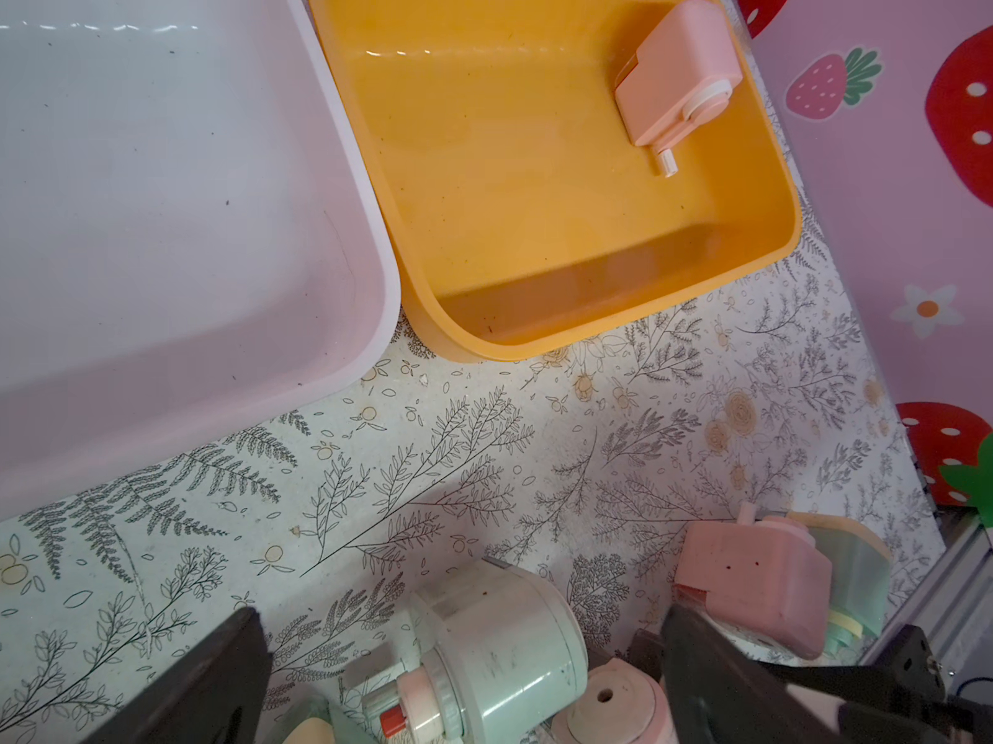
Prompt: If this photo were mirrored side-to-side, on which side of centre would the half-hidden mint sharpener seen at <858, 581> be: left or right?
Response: left

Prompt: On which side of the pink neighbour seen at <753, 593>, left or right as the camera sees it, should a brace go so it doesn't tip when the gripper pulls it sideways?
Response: left

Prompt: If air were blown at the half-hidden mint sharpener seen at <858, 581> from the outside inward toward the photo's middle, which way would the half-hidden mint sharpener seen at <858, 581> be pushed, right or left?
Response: left

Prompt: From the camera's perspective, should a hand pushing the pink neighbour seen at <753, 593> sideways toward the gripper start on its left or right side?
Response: right

